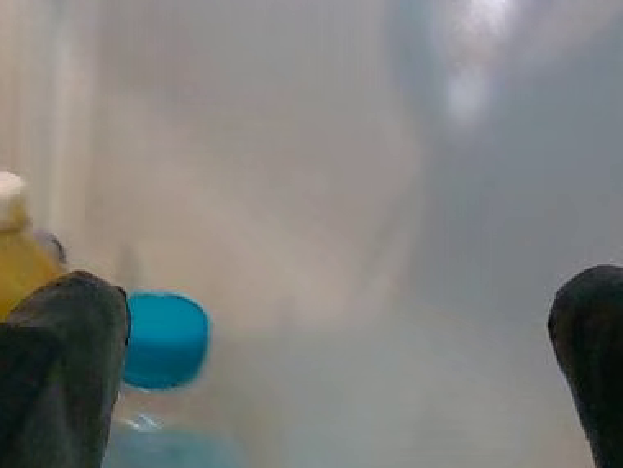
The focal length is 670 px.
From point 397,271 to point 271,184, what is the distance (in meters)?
0.085

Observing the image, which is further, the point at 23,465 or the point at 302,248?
the point at 302,248

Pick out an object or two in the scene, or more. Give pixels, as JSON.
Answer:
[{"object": "blue cap", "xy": [166, 339]}]

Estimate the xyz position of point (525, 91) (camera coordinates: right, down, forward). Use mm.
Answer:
(75, -50, 237)

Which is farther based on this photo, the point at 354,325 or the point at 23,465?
the point at 354,325

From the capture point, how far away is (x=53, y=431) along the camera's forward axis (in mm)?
66

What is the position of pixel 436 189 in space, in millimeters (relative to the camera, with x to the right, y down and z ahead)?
(49, -17, 264)

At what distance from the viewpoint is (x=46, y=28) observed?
18.63 inches

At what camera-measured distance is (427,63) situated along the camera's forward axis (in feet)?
0.861

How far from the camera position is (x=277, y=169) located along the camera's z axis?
0.327 meters

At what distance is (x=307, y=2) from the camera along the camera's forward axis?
300 millimetres

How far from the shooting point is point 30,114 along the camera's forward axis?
0.510 m

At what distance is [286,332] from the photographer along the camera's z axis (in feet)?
1.095

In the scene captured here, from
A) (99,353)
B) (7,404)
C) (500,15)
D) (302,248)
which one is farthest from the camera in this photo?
(302,248)

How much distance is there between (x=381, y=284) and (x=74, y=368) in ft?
0.730

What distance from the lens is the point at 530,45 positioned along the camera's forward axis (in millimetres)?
234

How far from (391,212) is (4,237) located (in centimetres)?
17.1
